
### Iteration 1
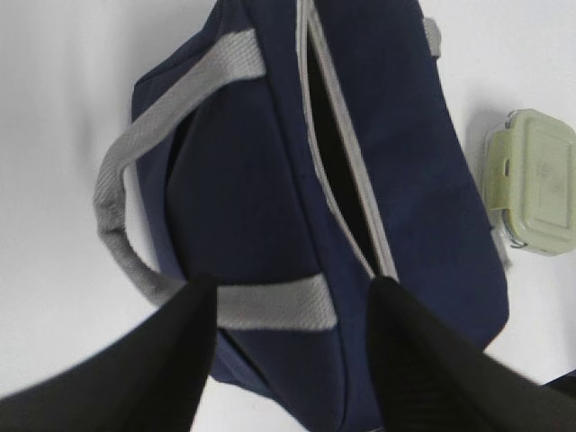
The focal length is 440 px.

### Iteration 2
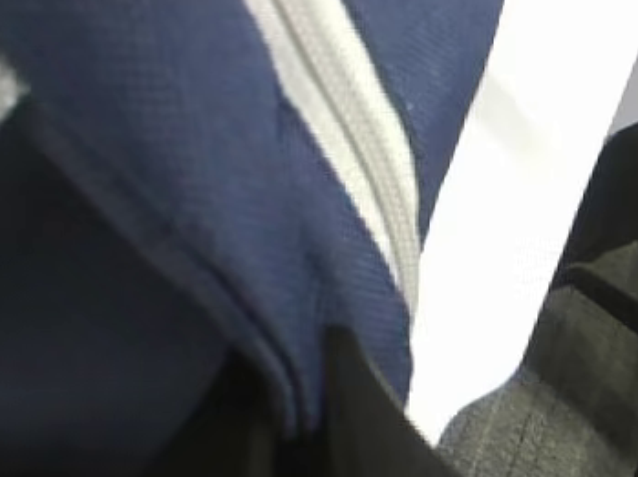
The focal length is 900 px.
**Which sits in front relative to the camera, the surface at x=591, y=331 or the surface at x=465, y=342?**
The surface at x=465, y=342

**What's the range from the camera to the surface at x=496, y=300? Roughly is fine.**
0.41 m

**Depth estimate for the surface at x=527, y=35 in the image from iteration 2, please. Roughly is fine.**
0.47 m

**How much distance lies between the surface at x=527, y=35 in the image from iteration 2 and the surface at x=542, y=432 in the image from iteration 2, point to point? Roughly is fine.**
0.77 m

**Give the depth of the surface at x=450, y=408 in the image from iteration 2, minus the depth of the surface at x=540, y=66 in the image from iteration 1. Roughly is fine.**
-0.13 m

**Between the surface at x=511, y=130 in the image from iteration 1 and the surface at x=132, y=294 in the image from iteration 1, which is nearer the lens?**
The surface at x=132, y=294 in the image from iteration 1

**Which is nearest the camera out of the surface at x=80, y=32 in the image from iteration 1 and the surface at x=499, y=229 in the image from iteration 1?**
The surface at x=80, y=32 in the image from iteration 1

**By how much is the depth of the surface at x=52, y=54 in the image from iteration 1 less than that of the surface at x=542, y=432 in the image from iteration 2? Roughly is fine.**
0.82 m

